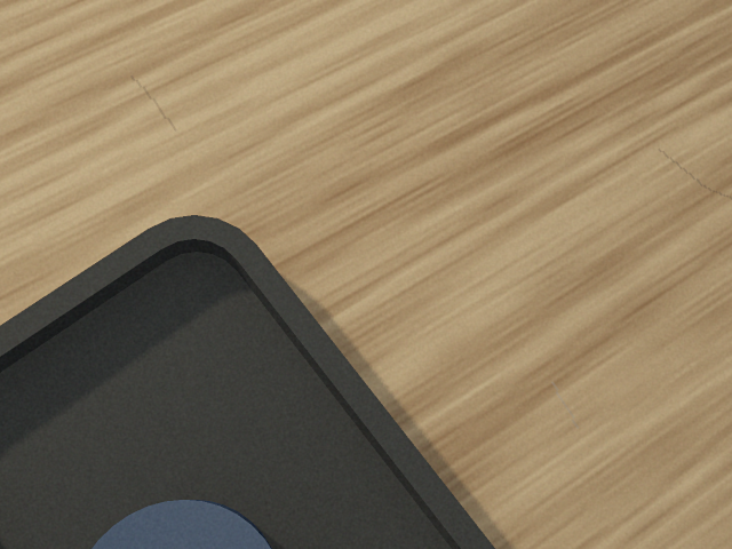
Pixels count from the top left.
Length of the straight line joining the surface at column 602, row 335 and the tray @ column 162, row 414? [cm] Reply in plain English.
Straight-line distance, the surface at column 602, row 335 to the tray @ column 162, row 414: 12.5 cm.
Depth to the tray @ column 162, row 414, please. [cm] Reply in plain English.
In camera coordinates, the tray @ column 162, row 414 has a depth of 18.7 cm.
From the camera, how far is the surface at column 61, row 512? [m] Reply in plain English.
The range from the camera to the surface at column 61, row 512 is 0.176 m.
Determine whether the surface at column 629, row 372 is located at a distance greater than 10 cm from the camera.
yep
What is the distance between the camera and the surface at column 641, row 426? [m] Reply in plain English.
The distance between the lens and the surface at column 641, row 426 is 0.209 m.
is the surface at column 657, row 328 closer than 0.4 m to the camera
yep
